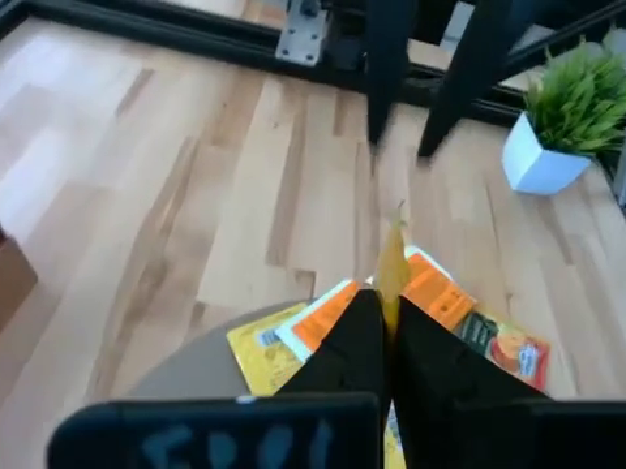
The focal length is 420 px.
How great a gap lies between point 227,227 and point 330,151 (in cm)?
15.0

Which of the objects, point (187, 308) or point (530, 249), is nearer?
point (187, 308)

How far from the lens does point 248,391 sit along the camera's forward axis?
0.29 metres

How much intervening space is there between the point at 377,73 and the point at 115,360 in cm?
26.4

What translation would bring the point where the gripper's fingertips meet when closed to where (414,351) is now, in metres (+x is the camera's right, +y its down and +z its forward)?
(-0.001, 0.001, -0.034)

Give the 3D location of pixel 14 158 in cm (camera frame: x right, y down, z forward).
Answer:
(-25.2, -6.5, 38.0)

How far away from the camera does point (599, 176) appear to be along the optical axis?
51.7 cm

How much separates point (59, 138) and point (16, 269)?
162 mm

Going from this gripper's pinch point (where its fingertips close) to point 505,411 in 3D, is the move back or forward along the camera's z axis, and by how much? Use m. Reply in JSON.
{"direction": "back", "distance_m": 0.066}

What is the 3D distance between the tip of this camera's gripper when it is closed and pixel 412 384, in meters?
0.03

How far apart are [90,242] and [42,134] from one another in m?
0.14

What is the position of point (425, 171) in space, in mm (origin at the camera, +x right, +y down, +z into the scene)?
(126, -70, 462)

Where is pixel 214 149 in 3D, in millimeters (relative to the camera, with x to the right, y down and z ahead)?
(-96, -84, 428)

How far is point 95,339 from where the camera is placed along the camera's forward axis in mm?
296

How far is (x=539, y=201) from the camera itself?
46.3cm

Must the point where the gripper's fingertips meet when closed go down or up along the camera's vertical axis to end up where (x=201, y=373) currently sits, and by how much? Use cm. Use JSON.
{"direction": "down", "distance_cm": 7.4}

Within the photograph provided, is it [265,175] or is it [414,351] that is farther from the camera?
[265,175]

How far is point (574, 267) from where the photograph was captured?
1.339 feet

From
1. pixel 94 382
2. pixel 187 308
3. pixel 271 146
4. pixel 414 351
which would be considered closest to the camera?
pixel 414 351

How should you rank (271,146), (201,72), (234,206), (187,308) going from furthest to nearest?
(201,72)
(271,146)
(234,206)
(187,308)

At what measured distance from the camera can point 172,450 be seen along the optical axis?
0.04 metres

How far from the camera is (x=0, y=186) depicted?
0.36 m

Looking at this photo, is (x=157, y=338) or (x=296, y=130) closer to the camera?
(x=157, y=338)

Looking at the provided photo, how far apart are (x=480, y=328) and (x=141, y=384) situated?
0.26 m

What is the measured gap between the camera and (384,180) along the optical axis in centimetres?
44.1

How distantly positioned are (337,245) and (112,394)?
20.2cm

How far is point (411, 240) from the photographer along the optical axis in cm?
39.5
